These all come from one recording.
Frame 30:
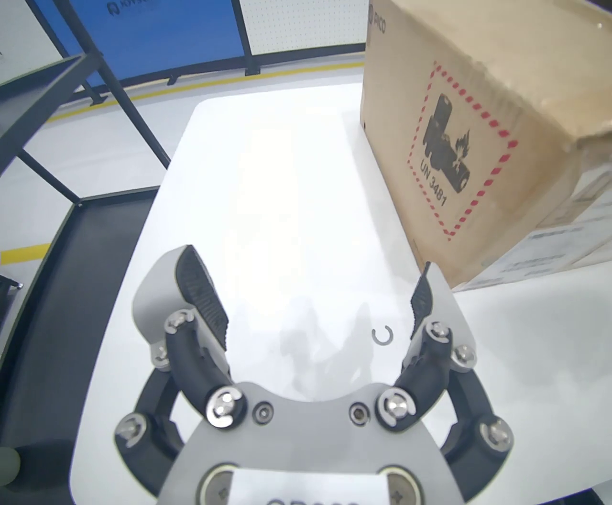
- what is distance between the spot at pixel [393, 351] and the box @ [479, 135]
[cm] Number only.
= 17.1
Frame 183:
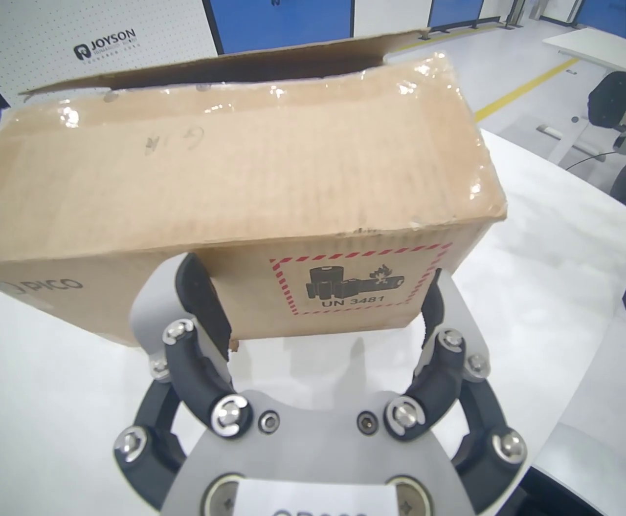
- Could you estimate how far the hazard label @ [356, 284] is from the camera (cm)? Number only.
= 14.8
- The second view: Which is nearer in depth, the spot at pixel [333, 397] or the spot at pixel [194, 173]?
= spot at pixel [194, 173]
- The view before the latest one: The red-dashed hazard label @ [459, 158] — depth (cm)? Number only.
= 14.5
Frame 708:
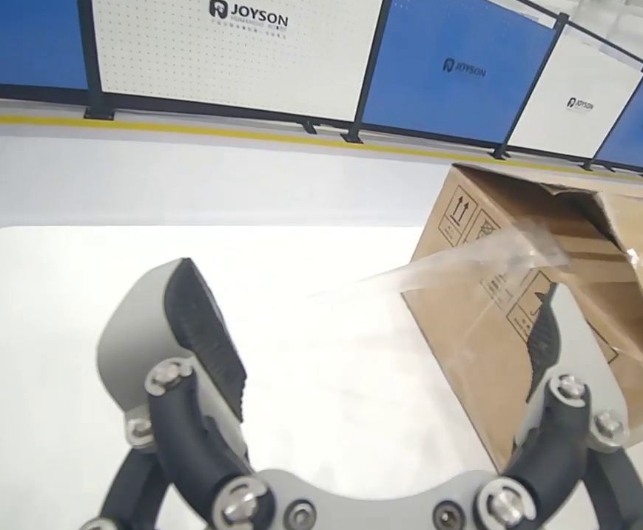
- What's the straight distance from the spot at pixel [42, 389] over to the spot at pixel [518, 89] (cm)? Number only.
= 342.9
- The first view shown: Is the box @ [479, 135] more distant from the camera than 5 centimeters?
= yes
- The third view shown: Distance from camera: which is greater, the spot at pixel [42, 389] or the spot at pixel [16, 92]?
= spot at pixel [16, 92]
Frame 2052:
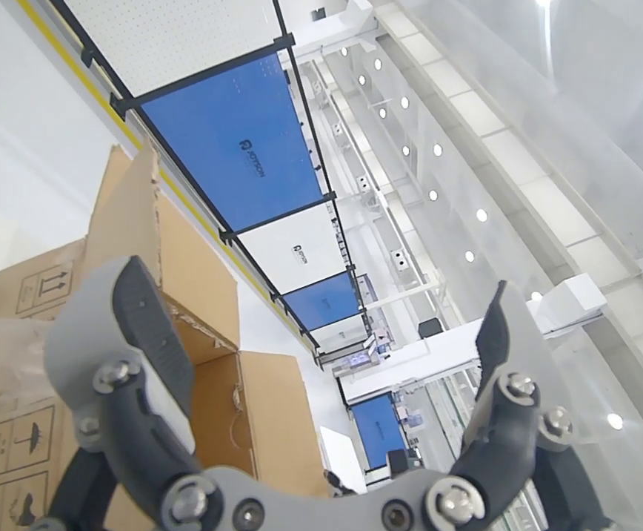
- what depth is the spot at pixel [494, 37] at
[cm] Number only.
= 748.0
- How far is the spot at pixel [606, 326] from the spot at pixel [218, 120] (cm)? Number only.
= 817.9
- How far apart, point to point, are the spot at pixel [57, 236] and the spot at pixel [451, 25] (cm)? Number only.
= 1003.8
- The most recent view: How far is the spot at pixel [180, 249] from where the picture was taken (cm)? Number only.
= 42.7
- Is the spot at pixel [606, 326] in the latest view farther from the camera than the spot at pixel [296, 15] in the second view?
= yes
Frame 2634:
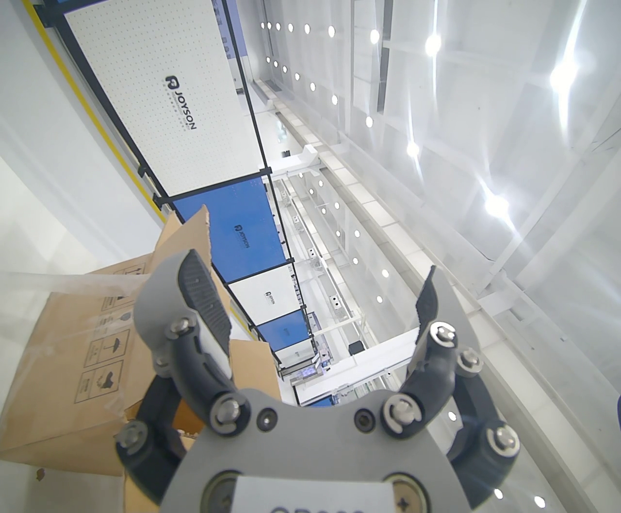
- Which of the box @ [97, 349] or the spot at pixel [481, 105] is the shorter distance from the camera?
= box @ [97, 349]
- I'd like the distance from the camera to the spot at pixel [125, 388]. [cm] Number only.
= 22.2
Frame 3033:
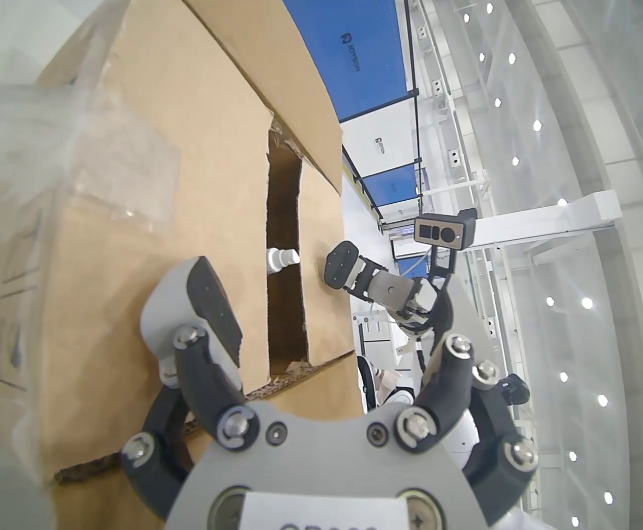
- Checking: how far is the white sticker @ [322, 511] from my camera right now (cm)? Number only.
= 4.4
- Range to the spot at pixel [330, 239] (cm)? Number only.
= 32.1
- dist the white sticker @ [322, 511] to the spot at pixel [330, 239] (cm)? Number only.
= 28.9
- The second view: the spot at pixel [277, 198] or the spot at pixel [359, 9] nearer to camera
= spot at pixel [277, 198]
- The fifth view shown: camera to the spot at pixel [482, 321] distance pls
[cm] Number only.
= 467.6
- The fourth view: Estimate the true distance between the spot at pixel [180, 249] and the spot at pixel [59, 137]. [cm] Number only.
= 164.9
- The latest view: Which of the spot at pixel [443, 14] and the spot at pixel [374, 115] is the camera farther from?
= spot at pixel [443, 14]
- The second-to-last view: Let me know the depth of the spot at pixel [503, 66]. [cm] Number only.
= 295.0
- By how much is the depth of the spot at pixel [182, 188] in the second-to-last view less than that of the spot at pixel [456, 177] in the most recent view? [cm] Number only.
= 280.8
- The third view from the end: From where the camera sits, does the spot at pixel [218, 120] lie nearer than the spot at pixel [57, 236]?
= no
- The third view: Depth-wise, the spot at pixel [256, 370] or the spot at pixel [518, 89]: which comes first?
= spot at pixel [256, 370]
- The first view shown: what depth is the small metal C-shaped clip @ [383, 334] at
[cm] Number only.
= 20.5
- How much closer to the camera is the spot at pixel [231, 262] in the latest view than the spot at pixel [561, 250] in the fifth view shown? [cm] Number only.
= 301.6
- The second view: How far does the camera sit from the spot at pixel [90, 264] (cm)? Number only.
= 10.8
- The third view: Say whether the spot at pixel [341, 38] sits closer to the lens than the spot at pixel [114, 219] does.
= no
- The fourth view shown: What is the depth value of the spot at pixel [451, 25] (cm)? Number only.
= 843.8
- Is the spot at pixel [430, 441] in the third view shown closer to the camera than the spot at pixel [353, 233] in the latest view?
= yes
